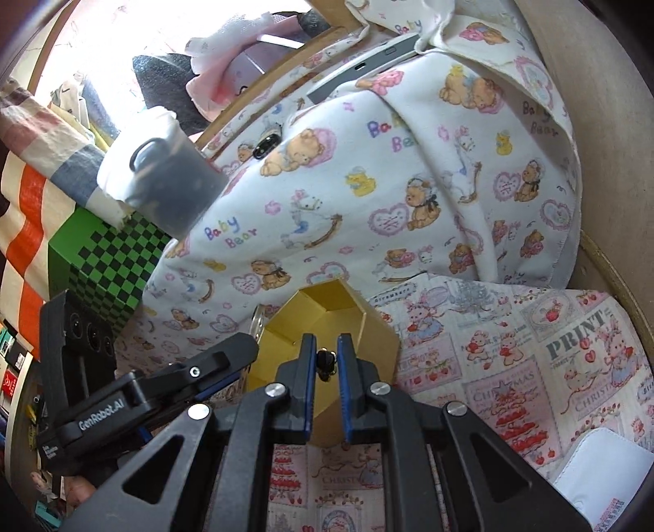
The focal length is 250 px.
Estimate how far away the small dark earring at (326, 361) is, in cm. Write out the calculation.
True span ~ 1.8 cm
Endpoints: (326, 348), (326, 382)
Apparent span = 382 - 348 = 34 px
Distance = focal length * true span / apparent span = 250 * 1.8 / 34 = 13.2 cm
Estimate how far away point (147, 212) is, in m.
0.171
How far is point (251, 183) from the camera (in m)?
0.143
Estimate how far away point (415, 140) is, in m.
0.124
